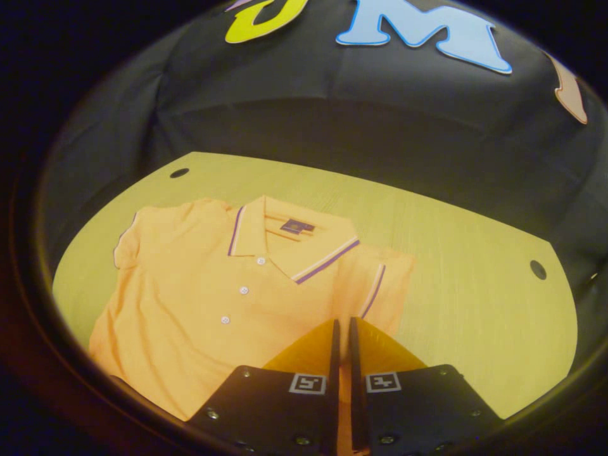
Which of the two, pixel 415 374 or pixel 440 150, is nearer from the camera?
pixel 415 374

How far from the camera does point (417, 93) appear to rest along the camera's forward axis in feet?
0.797

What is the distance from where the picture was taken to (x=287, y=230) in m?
0.263

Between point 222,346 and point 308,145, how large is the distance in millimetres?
431

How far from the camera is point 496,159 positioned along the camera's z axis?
23.1 centimetres

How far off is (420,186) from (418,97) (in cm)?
20.9

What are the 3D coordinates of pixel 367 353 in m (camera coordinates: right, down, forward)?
(0.029, 0.073, 0.081)

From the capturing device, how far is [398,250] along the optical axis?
240 millimetres

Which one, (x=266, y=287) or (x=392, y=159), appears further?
(x=392, y=159)

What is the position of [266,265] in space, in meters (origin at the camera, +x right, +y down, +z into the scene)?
(-0.044, 0.047, 0.224)

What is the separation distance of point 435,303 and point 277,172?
391mm

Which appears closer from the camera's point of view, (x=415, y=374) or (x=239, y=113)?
(x=415, y=374)

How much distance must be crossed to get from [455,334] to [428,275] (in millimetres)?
93

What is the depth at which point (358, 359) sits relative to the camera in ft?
0.250

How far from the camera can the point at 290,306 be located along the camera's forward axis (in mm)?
182

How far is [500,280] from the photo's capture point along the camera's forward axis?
17.9 cm

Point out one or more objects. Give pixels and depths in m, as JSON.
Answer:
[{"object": "orange shirt", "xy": [216, 304], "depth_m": 0.183}, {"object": "table", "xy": [475, 304], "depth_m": 0.162}]

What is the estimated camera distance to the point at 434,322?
0.518ft
